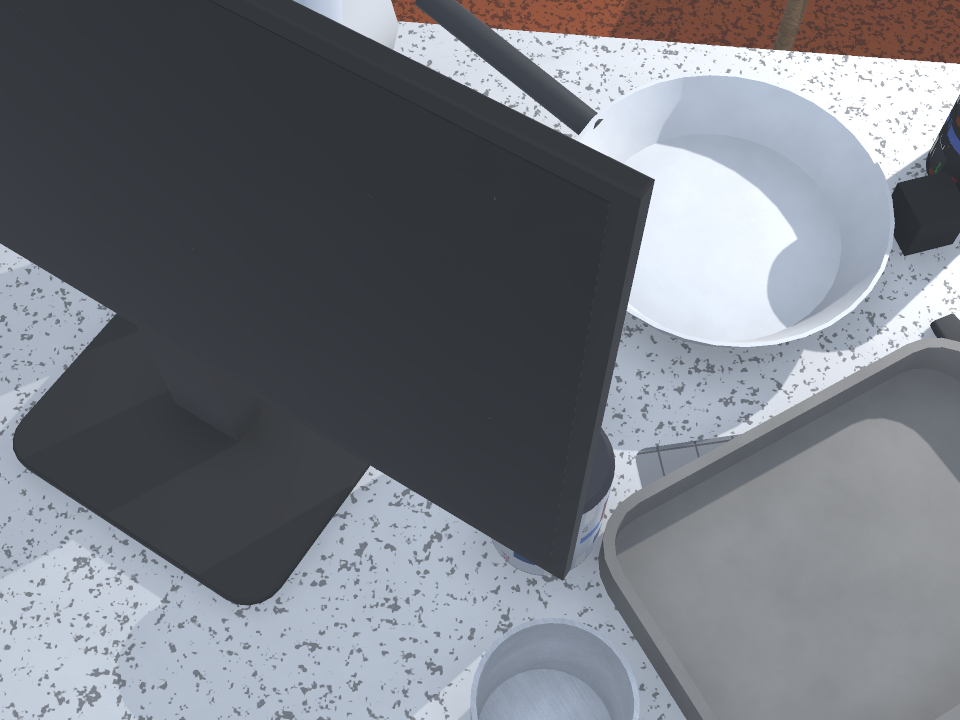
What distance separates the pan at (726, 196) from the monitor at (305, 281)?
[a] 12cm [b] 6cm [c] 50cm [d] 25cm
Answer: c
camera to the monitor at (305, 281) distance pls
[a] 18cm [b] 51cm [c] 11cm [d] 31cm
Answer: b
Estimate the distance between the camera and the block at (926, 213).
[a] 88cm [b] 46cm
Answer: a
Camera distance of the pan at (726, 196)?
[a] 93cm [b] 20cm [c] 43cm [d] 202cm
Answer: a
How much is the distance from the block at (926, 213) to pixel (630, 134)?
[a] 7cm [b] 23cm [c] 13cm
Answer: b
